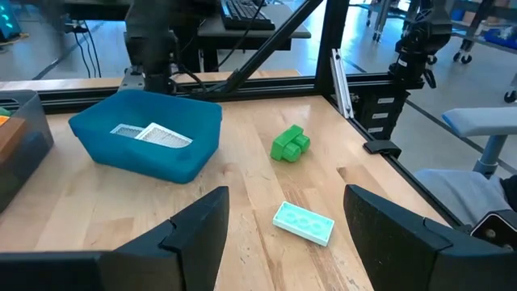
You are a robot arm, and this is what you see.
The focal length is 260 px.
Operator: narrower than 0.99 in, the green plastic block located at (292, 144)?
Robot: No.
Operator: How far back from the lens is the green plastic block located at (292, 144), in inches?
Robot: I'd estimate 15.6 in.
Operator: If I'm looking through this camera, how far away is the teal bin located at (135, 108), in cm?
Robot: Estimated at 44.6 cm.
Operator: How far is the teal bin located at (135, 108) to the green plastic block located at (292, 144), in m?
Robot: It comes to 0.274 m.
